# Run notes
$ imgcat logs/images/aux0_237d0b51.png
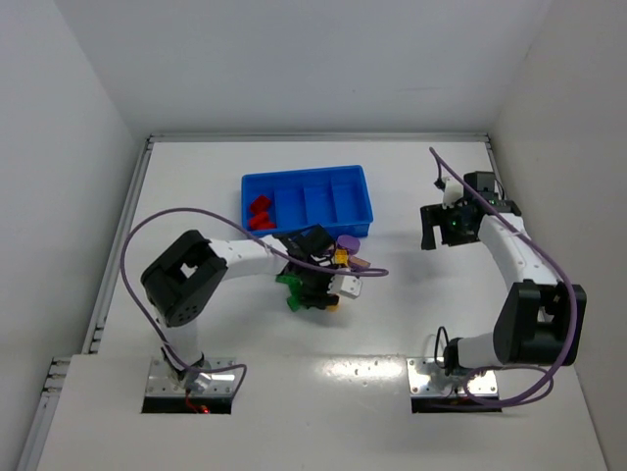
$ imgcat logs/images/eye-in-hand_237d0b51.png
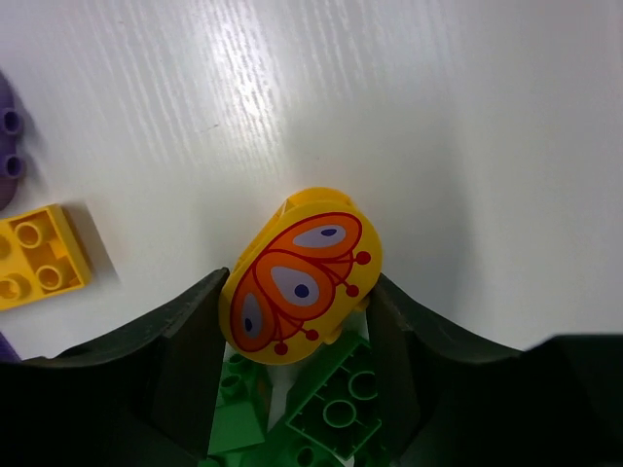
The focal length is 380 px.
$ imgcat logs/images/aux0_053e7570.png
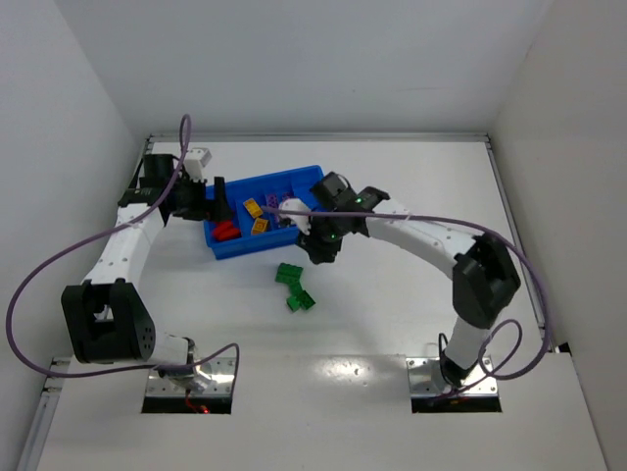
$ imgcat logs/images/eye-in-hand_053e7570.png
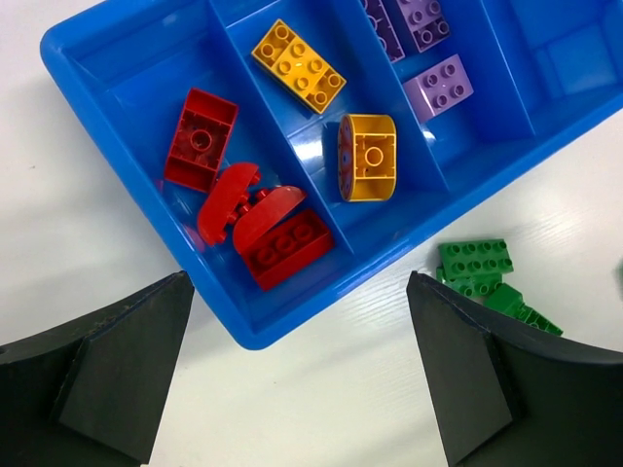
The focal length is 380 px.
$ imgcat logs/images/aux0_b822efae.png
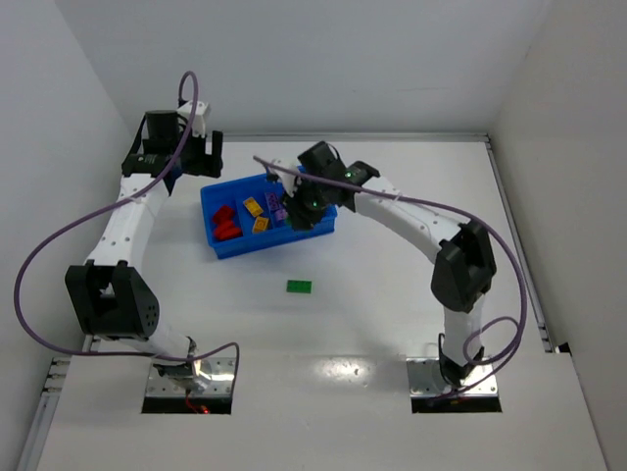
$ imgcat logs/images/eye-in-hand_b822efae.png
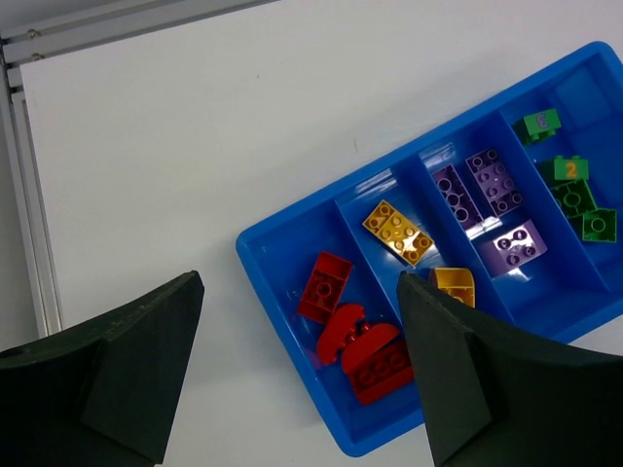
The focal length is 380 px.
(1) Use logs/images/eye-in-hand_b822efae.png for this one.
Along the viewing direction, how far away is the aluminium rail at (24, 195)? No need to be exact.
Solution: 418 mm.
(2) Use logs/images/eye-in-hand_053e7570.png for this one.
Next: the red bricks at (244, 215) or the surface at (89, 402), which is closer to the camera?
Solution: The surface at (89, 402).
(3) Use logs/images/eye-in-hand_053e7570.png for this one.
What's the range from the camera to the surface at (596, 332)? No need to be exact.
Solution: 400 mm.
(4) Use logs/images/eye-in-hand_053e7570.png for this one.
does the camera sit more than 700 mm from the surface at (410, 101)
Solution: No.
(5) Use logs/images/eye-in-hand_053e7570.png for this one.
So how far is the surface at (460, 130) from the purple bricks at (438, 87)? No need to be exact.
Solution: 63 mm.
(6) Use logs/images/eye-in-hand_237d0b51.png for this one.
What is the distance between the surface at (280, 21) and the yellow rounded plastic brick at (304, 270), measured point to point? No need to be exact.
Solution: 88 mm.
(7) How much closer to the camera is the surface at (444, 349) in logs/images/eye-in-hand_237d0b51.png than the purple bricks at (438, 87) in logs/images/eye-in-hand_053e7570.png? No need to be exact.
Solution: 204 mm.
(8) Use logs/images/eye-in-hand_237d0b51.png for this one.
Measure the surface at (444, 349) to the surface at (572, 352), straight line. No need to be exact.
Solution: 40 mm.
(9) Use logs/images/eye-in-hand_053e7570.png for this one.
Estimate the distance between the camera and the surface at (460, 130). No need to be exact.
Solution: 326 mm.
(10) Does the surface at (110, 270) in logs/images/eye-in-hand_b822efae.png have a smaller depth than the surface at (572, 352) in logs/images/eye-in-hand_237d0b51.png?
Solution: No.
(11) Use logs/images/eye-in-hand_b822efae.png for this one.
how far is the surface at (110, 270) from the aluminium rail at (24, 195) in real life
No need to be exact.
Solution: 138 mm.
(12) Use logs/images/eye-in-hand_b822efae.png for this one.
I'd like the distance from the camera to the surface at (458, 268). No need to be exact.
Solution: 343 mm.
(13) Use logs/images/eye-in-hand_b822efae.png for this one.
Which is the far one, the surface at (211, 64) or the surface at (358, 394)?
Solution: The surface at (211, 64).
